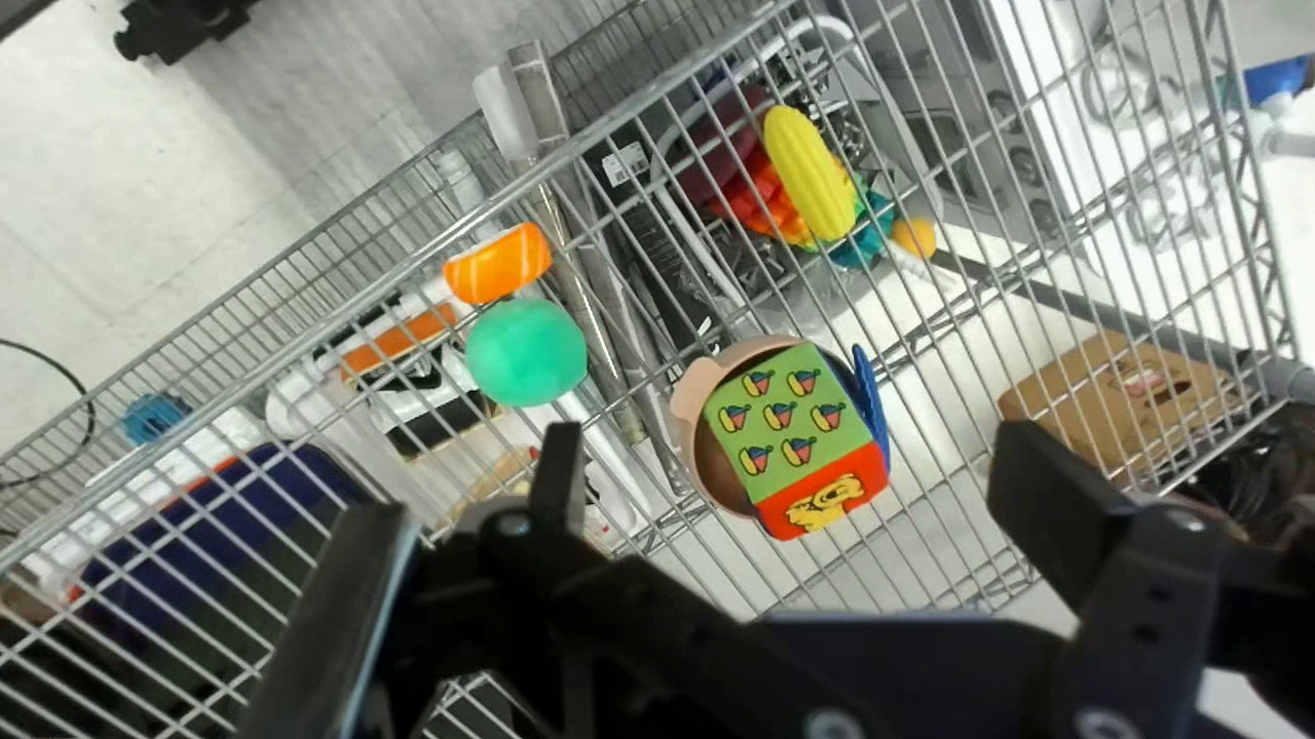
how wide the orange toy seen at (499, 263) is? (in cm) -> 3 centimeters
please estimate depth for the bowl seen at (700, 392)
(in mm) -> 452 millimeters
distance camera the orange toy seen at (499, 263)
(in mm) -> 415 millimeters
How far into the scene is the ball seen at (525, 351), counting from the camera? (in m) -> 0.40 meters
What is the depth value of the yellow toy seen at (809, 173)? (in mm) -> 446 millimeters
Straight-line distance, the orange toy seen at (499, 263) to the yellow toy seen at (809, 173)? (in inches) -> 7 inches
